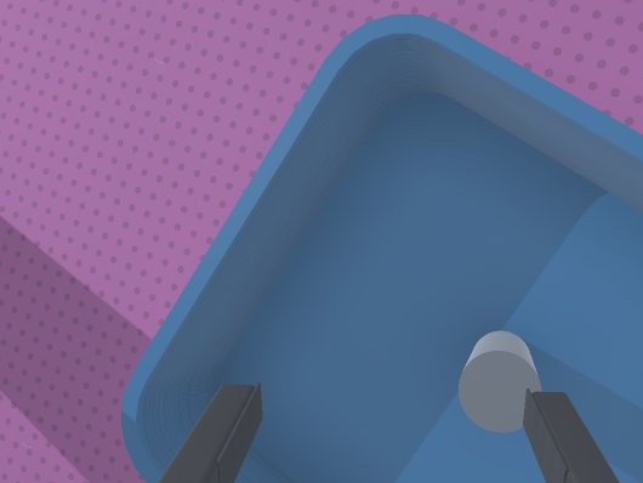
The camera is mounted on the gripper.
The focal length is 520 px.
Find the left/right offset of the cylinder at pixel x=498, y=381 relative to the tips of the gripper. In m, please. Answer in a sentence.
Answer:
That's 0.032 m right.
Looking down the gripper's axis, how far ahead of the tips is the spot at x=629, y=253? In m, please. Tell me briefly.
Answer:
Roughly 0.092 m.
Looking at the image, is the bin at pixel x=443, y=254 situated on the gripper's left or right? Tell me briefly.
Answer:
Right.
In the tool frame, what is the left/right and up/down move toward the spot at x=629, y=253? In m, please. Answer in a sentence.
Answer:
That's 0.096 m right and 0.016 m up.
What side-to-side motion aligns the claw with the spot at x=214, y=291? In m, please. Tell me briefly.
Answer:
Looks like 0.070 m left.
